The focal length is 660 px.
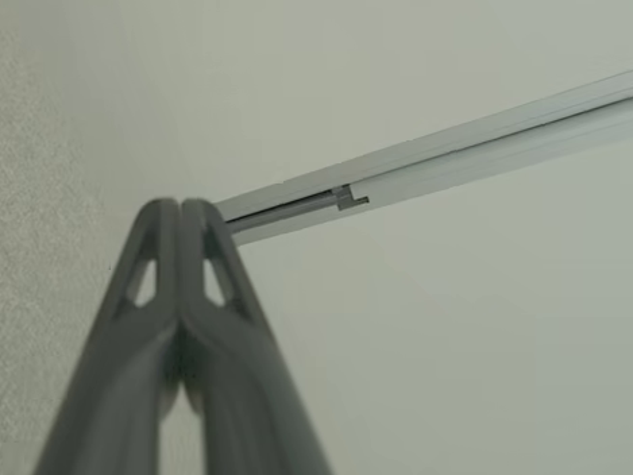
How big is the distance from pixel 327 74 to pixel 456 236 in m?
0.225

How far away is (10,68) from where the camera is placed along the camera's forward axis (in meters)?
0.320

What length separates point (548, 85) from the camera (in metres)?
0.707

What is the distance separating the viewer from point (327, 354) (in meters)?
0.837

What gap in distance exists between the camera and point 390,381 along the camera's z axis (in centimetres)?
82.9

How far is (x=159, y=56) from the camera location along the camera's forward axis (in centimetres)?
67.2

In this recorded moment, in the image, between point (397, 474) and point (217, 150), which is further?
point (397, 474)

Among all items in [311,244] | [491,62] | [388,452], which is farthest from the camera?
[388,452]

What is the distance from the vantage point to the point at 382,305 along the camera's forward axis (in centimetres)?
78.9

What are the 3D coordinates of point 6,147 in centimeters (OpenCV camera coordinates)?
(-14.7, -4.2, 29.3)

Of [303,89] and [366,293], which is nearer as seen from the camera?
[303,89]

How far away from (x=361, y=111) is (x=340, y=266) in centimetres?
18.5

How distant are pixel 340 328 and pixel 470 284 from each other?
15.6cm

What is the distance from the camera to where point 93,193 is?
1.230ft

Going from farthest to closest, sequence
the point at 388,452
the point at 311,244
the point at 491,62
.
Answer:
the point at 388,452 > the point at 311,244 > the point at 491,62

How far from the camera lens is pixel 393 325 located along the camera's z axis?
79.9cm

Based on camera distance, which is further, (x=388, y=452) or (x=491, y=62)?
(x=388, y=452)

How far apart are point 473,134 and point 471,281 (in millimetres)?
163

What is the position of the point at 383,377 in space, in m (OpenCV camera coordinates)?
(0.076, 0.164, 0.829)

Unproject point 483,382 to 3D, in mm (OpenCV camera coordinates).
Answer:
(185, 163, 813)

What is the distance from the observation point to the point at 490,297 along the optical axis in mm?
772

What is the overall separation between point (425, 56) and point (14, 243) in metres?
0.513

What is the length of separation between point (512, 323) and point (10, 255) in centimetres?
62.1
